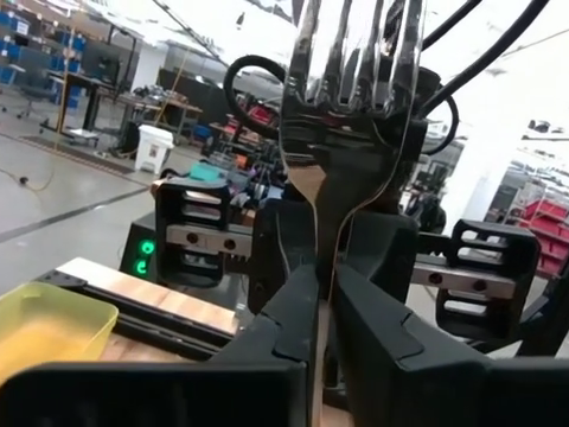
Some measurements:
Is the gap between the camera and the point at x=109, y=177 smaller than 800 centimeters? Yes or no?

yes

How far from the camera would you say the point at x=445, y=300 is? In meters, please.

0.197 meters

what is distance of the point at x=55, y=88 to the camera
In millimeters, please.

5296 millimeters

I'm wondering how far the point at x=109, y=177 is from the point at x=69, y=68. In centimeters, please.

179.4 centimeters

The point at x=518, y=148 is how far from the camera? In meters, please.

5.018 meters

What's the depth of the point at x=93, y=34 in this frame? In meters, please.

5.173 meters

